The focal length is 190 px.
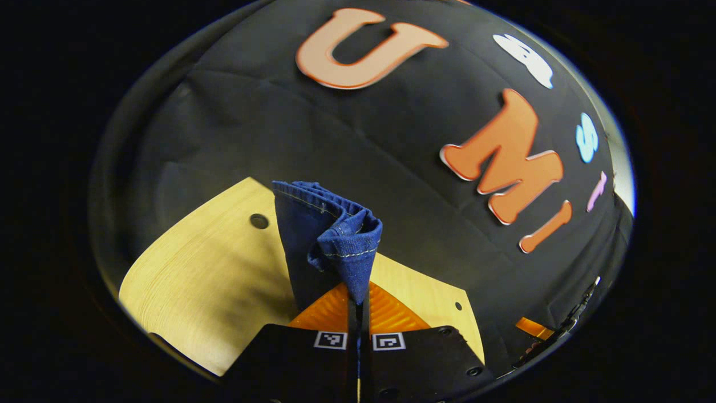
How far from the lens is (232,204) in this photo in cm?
43.9

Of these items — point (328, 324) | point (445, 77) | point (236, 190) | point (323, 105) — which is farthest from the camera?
point (236, 190)

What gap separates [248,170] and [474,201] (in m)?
0.647

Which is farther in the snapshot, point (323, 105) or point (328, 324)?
point (323, 105)

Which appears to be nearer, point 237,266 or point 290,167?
point 237,266

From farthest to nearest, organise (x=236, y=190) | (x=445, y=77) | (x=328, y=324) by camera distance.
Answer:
(x=236, y=190) > (x=445, y=77) > (x=328, y=324)

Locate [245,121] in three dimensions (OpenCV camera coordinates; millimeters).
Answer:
(-292, -238, 367)

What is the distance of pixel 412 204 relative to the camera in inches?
17.75

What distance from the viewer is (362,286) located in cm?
10.7

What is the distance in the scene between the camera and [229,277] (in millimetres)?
274

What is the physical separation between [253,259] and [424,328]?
1.329ft

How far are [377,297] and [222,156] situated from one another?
577mm

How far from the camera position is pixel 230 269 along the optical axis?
0.955 feet

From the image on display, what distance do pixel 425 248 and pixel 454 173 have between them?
291 millimetres

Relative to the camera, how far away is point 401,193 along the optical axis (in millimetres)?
440

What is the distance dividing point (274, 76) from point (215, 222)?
1.409ft

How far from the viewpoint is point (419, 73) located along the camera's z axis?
0.860 feet

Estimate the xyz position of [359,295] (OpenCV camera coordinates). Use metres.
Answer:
(0.001, 0.069, 0.104)

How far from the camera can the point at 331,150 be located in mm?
411

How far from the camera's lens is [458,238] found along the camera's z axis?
1.580 feet

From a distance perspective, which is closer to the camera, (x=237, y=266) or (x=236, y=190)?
(x=237, y=266)

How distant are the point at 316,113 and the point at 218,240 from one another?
0.402 meters

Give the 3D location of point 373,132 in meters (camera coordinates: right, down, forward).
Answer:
(0.034, -0.168, 0.368)
